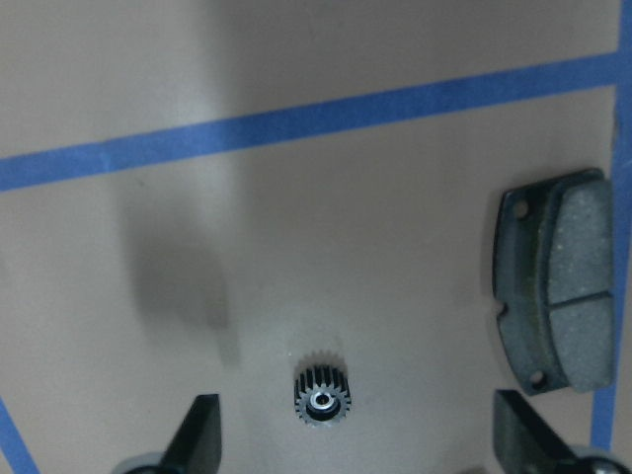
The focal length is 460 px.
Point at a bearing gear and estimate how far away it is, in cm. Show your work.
Location: (321, 387)
Edges: (322, 365), (322, 426)
Size in the image = 426 - 365 = 61 px
Physical size ≈ 2.3 cm
Depth = focal length · physical size / size in the image = 460 · 2.3 / 61 = 17.3 cm
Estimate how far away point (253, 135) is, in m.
0.147
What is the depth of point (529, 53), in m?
0.145
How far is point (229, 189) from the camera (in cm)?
15.3
